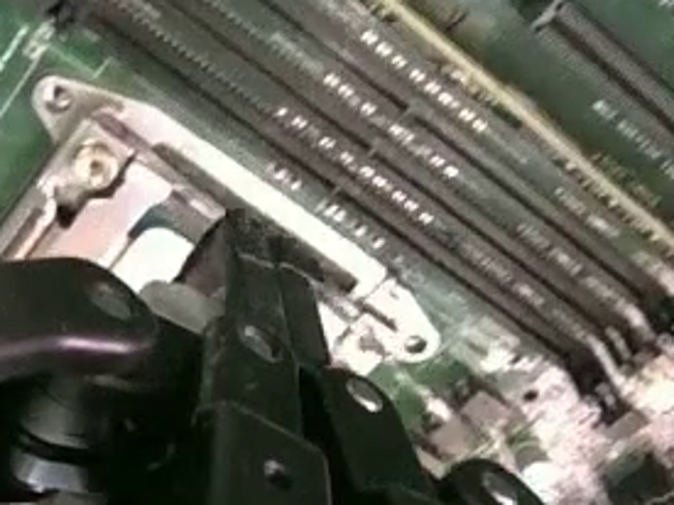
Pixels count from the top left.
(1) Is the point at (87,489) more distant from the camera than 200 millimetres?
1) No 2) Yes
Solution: 1
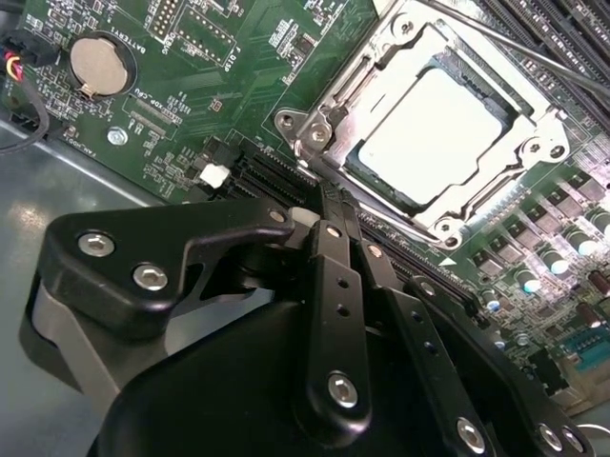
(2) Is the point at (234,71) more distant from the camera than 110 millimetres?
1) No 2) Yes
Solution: 2
